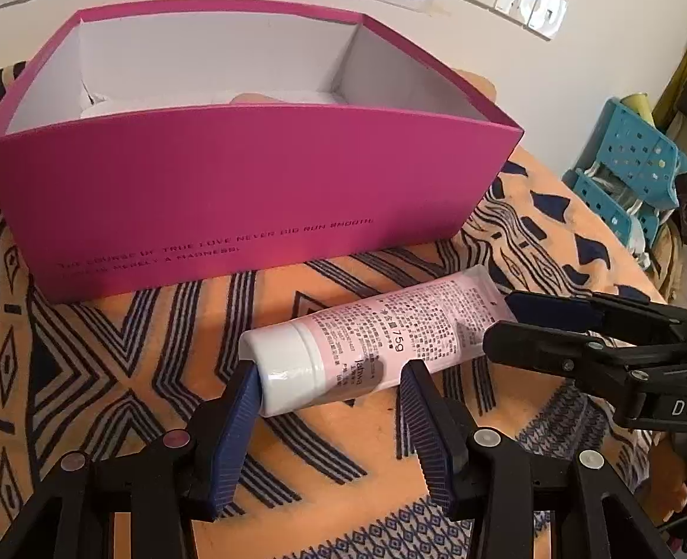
Where in the image do you see a white cap, and how far from the camera (in centimeters)? Not visible? Then just say 'absent'. (290, 369), 11.8cm
For this image, determine the depth of the spot at pixel (189, 10). Tell me briefly. Somewhere near 24.1cm.
Is it the spot at pixel (478, 476) or the spot at pixel (343, 457) that's closer to the camera? Tell me briefly. It's the spot at pixel (478, 476).
Is an open magenta box in the frame? Write 1 for yes and 0 for no. 1
